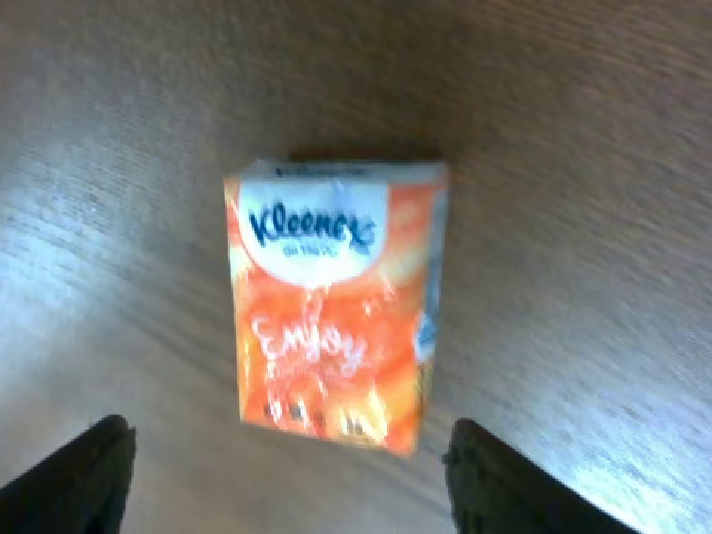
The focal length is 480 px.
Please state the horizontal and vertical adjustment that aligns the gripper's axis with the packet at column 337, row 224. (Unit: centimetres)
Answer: right 1.1; up 3.4
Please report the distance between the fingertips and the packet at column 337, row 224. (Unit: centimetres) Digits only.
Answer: 4.8
